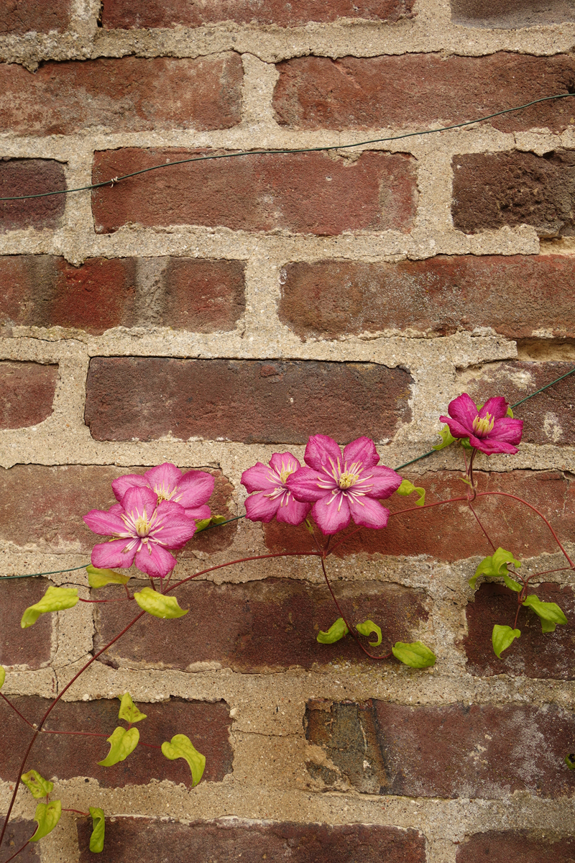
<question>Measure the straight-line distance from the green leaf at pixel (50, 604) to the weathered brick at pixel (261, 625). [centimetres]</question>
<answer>14.5</answer>
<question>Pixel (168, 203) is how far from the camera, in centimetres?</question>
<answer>50.5</answer>
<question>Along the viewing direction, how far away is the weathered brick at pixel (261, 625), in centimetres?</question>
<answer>47.2</answer>
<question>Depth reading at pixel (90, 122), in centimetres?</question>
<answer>51.3</answer>
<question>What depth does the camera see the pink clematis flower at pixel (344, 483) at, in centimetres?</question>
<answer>42.8</answer>
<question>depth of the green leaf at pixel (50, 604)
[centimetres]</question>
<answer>39.1</answer>
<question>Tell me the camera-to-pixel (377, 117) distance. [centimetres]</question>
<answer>50.5</answer>
